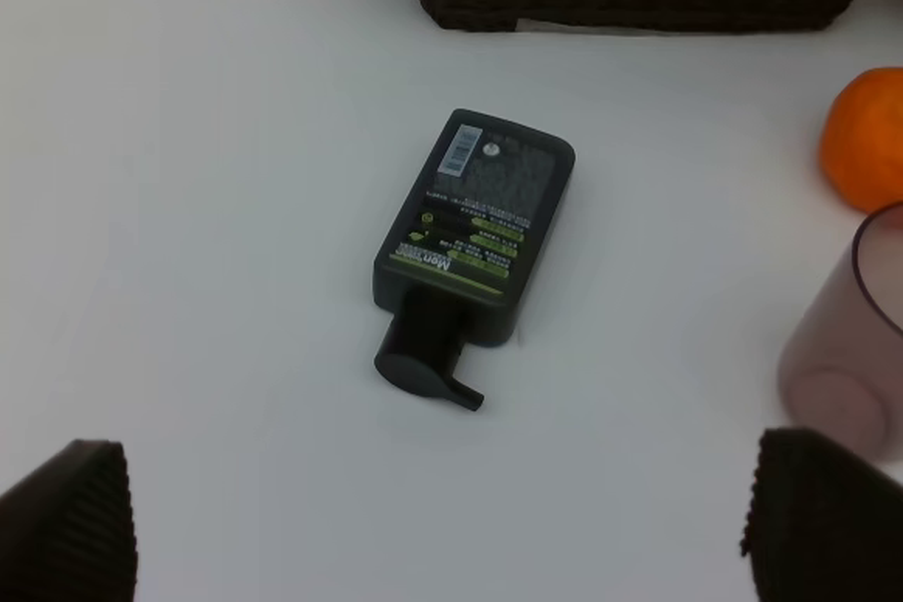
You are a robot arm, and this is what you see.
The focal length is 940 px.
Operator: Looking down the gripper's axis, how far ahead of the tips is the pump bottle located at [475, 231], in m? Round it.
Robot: 0.28
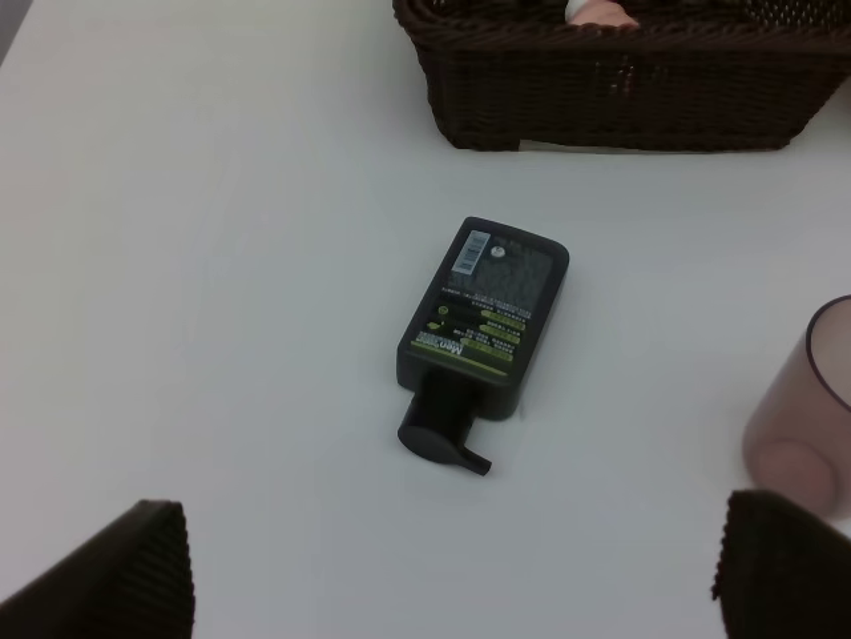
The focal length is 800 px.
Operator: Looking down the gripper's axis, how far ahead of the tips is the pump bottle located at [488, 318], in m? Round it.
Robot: 0.28
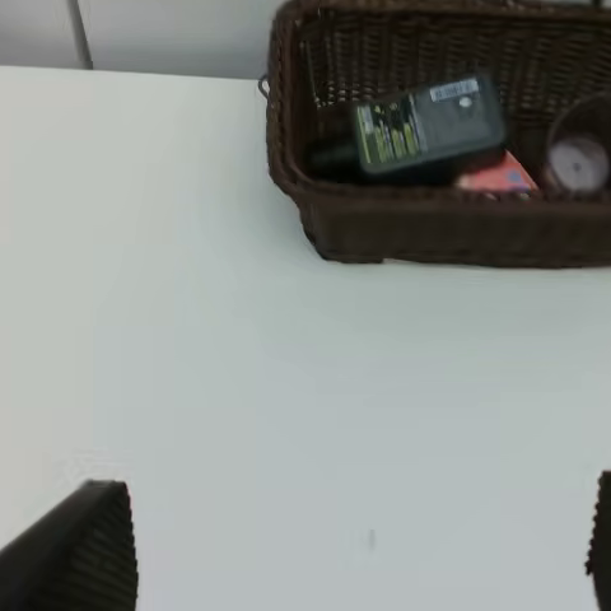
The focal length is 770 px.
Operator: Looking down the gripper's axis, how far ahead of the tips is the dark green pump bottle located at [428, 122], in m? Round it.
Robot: 0.44
